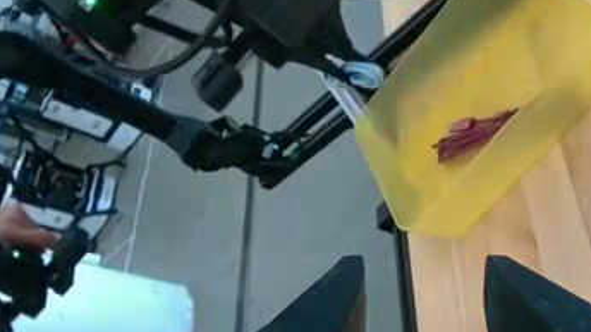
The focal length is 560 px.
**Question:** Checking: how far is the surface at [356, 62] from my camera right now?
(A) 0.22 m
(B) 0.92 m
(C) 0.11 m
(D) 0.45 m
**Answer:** (D)

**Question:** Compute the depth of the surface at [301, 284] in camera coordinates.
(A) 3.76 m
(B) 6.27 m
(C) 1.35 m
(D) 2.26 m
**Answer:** (D)

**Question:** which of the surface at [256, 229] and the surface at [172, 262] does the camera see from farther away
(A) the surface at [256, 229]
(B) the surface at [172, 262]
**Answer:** (B)

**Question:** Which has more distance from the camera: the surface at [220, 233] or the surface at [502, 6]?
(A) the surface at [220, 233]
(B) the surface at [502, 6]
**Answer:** (A)

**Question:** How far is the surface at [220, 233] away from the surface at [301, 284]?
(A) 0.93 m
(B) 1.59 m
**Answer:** (A)

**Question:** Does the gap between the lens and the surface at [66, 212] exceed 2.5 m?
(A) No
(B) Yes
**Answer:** (B)

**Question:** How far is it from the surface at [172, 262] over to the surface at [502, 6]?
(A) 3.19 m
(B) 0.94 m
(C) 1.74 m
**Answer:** (A)

